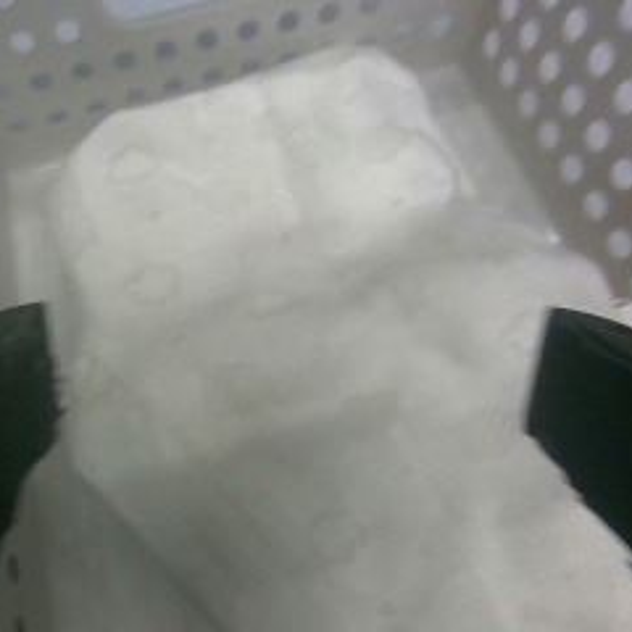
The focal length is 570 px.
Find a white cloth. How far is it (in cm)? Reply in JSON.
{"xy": [298, 309], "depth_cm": 17.1}
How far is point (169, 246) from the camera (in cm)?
18.3
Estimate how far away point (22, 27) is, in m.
0.178
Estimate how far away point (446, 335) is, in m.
0.160
